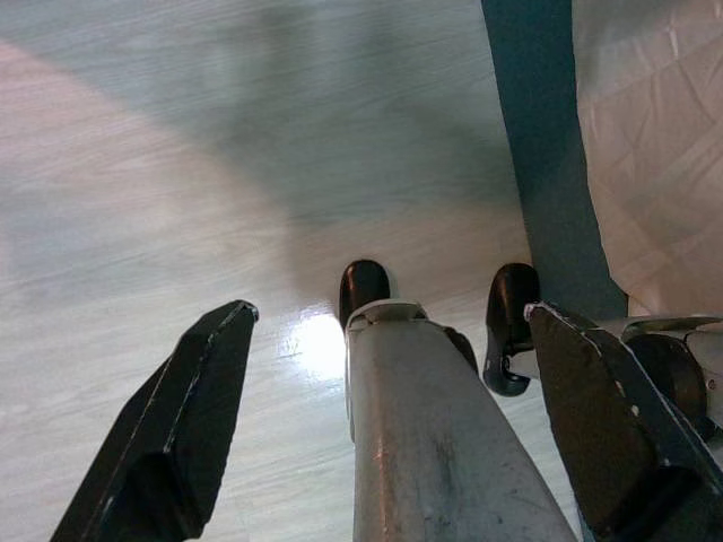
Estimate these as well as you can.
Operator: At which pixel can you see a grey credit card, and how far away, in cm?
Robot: The camera can't see the grey credit card from here.
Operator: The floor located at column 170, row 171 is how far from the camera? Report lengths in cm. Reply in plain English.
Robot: 59.1 centimetres from the camera.
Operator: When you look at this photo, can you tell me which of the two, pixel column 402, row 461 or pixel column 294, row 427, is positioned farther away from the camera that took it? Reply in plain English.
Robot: Pixel column 294, row 427, by depth.
